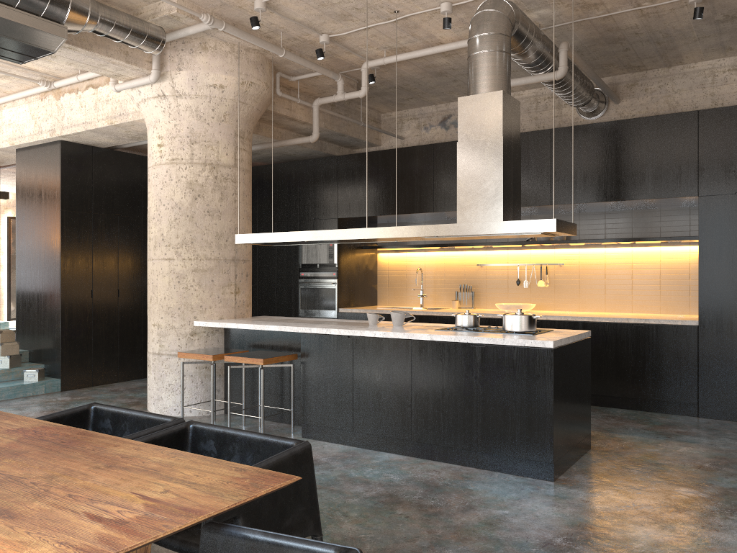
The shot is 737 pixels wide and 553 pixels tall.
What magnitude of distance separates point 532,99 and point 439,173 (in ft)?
5.46

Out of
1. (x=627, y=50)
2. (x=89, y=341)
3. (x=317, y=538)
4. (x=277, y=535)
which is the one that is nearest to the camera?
(x=277, y=535)

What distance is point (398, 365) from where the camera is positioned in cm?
494

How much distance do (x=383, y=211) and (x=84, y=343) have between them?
13.4ft

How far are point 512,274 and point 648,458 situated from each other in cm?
378

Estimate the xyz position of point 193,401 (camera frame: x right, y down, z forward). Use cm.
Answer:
(-173, 124, 631)

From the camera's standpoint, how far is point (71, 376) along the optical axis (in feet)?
25.5

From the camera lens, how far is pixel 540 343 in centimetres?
433

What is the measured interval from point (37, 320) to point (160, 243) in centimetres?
267

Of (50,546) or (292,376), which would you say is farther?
(292,376)

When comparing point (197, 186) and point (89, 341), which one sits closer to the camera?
point (197, 186)

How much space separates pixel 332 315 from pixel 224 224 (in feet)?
8.72

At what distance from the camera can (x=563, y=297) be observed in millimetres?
7991

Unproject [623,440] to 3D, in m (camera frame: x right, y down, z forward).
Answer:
(2.16, 1.38, 5.40)

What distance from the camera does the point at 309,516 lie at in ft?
8.18

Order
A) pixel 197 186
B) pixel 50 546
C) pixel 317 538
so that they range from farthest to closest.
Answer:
1. pixel 197 186
2. pixel 317 538
3. pixel 50 546

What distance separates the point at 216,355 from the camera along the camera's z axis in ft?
18.3

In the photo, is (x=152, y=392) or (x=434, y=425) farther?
(x=152, y=392)

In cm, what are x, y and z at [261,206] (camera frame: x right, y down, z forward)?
(-157, -103, 940)

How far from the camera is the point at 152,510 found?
5.59ft

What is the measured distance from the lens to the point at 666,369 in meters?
6.42

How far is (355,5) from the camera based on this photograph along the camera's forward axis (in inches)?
223

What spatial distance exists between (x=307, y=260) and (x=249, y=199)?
2266 mm
